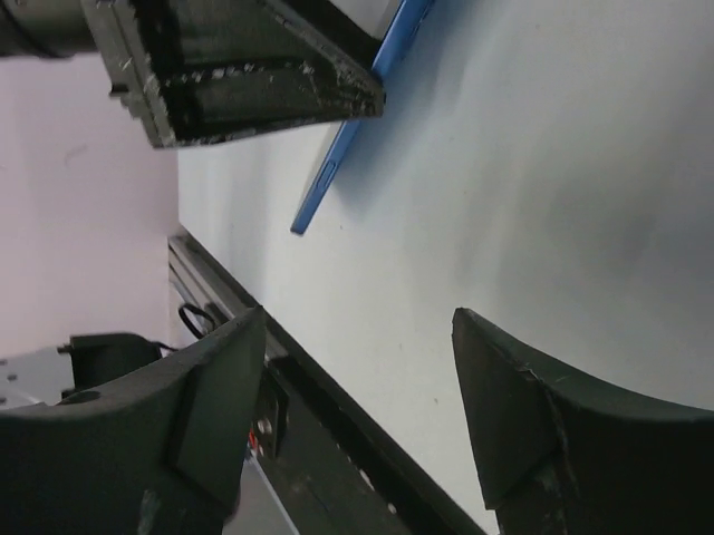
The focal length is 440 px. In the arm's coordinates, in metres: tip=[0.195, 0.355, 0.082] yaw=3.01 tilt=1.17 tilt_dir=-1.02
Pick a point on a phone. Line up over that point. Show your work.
Phone: at (380, 67)
Spot straight below the gripper: (489, 300)
Offset right in the picture ≈ -0.022 m
Offset up in the picture ≈ 0.095 m
Picture right, in the arm's axes = (cos(yaw), sin(yaw)) = (cos(3.01), sin(3.01)) = (-0.991, 0.131)
Picture up, in the arm's axes = (-sin(yaw), cos(yaw)) = (-0.131, -0.991)
Move = offset right · picture right + offset up · picture up = -0.022 · (-0.991, 0.131) + 0.095 · (-0.131, -0.991) = (0.009, -0.097) m
New position = tip + move = (0.195, 0.355) + (0.009, -0.097) = (0.204, 0.258) m
Distance to move = √(0.009² + (-0.097)²) = 0.097 m
Lined up already (within 0.02 m)? 0.097 ≥ 0.02, so no
